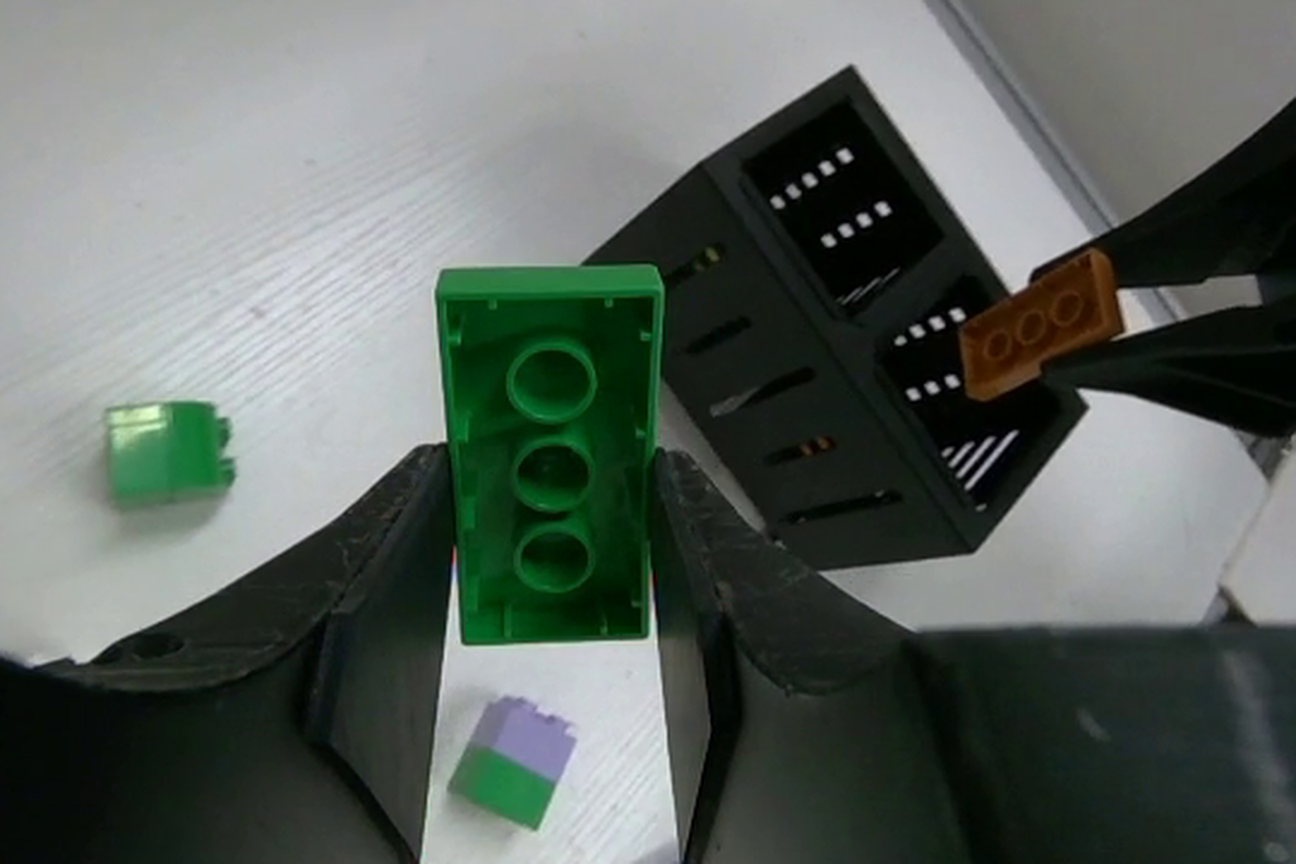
Is the green brick at (488, 778) or is the green lego at (550, 351) the farther one from the camera? Answer in a sentence.
Answer:
Between the green brick at (488, 778) and the green lego at (550, 351), the more distant from the lens is the green brick.
I'm curious how long the orange brick at (1069, 310) is. Measure in mm. Answer in a sentence.
Answer:
The longest visible dimension of the orange brick at (1069, 310) is 63 mm.
What length does the lavender brick at (514, 730) have, in mm? Answer in a sentence.
Answer:
The longest side of the lavender brick at (514, 730) is approximately 38 mm.
what depth is the lavender brick at (514, 730) at
Measure in mm. Answer in a sentence.
Answer:
The distance between the camera and the lavender brick at (514, 730) comes out to 374 mm.
Ignore everything else; how wide is the black container at (898, 450), in mm? Answer in a sentence.
Answer:
The black container at (898, 450) has a width of 148 mm.
How wide does the green lego at (550, 351) measure, in mm? Answer in a sentence.
Answer:
The green lego at (550, 351) has a width of 30 mm.
How broad is the lavender brick at (514, 730), in mm? Answer in a sentence.
Answer:
The estimated width of the lavender brick at (514, 730) is 22 mm.
